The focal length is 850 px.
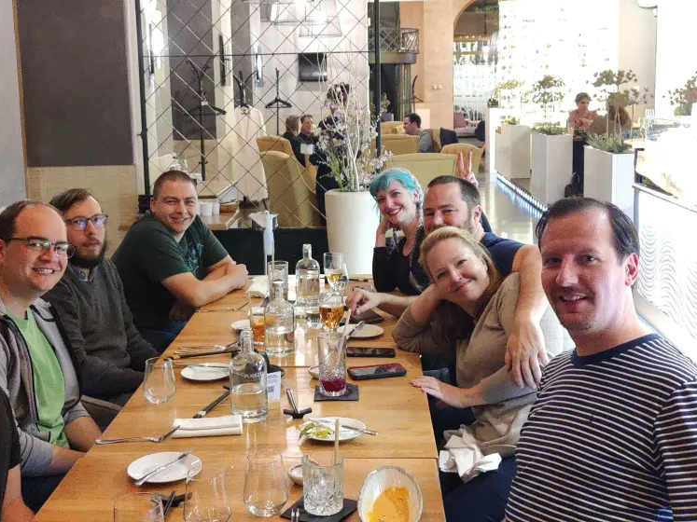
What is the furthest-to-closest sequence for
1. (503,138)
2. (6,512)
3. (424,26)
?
(424,26), (503,138), (6,512)

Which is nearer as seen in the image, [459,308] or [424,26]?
[459,308]

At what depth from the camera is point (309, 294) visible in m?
3.36

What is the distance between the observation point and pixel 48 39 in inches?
225

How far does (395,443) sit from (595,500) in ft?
1.87

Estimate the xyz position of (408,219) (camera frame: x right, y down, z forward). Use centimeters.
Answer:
(27, -19, 385)

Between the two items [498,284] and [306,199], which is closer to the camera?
[498,284]

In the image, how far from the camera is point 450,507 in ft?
7.20

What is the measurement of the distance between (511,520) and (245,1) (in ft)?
24.9

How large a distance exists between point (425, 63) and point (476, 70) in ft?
7.38

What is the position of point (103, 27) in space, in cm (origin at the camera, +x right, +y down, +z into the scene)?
(-167, -160, 574)

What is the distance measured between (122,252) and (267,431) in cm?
208

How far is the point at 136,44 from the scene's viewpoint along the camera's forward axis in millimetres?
6009

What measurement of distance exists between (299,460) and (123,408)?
0.66 m

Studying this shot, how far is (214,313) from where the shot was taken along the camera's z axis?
353 centimetres

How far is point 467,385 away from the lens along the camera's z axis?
2741 mm

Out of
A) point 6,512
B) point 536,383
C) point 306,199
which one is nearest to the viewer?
point 6,512

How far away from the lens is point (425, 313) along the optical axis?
2.82 meters

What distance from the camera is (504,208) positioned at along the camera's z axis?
1192 cm

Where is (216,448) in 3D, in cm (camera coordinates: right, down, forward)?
(-31, 44, 197)

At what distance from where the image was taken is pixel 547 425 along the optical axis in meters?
1.63

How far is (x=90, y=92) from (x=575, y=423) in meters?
5.02
